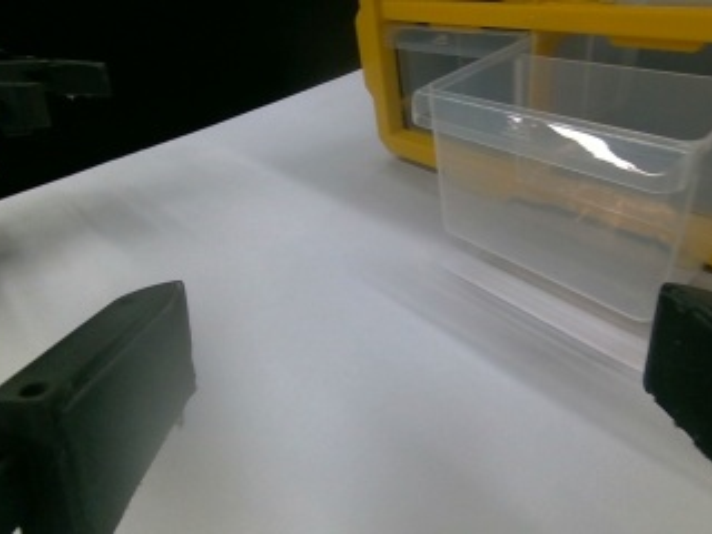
[request] Which of the surface at x=301, y=397 and the surface at x=210, y=343 is at the greater distance from the camera?
[reply] The surface at x=210, y=343
[request] How much distance separates the camera from the surface at x=283, y=265? Roughly is fine.
[reply] 31 cm
[request] Where along the depth axis is the surface at x=601, y=479, counting from the camera? Roughly is fine.
[reply] 17 cm
